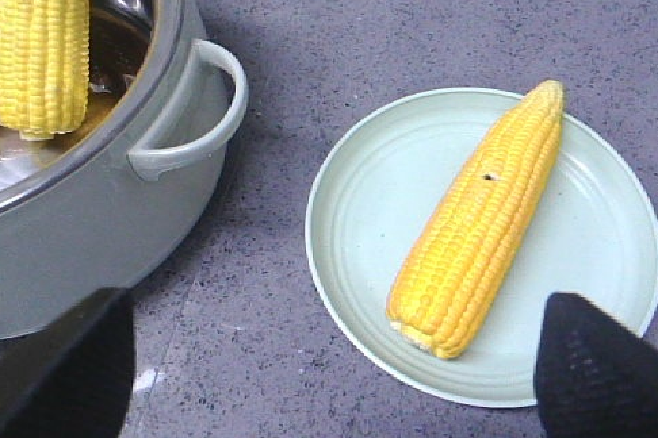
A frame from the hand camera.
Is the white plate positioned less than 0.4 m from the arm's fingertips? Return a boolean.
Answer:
true
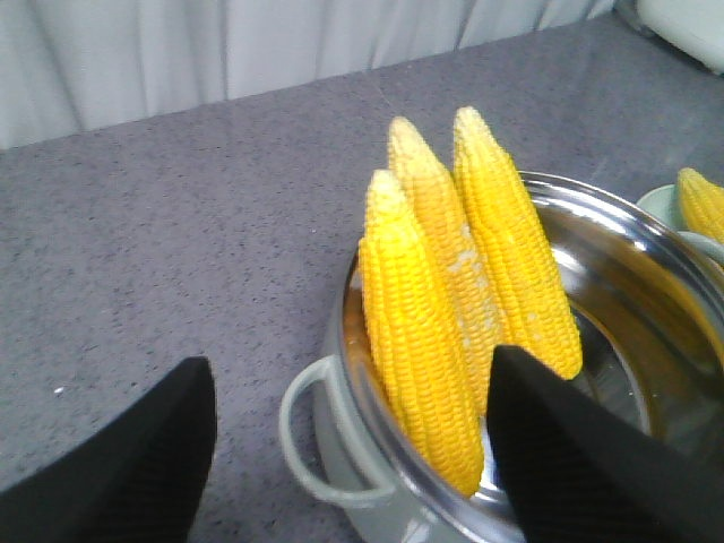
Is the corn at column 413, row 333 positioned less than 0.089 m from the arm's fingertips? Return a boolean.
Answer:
false
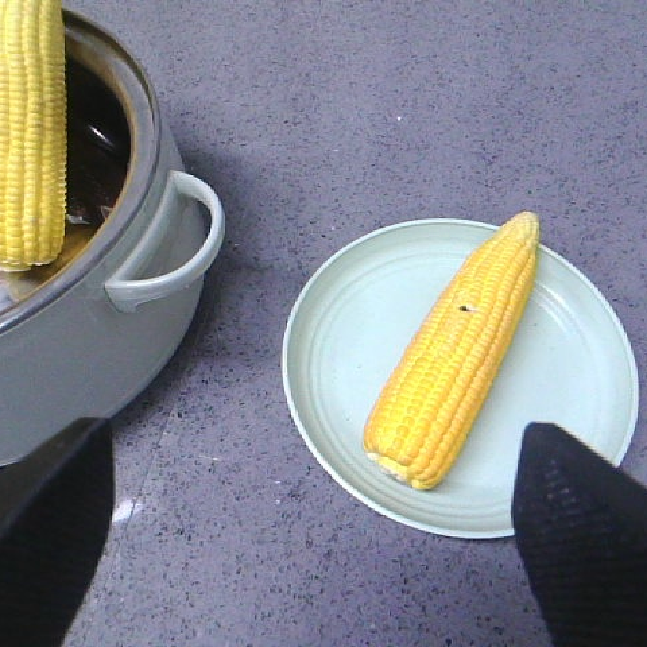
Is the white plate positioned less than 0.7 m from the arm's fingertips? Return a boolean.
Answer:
true
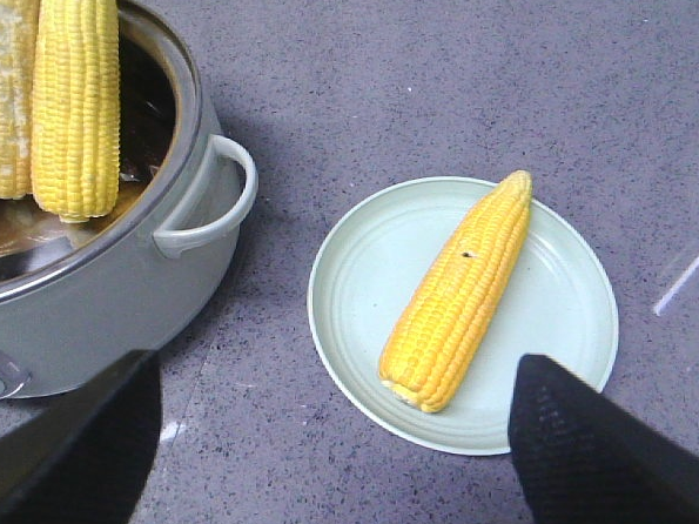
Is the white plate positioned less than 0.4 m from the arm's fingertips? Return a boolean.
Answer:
true
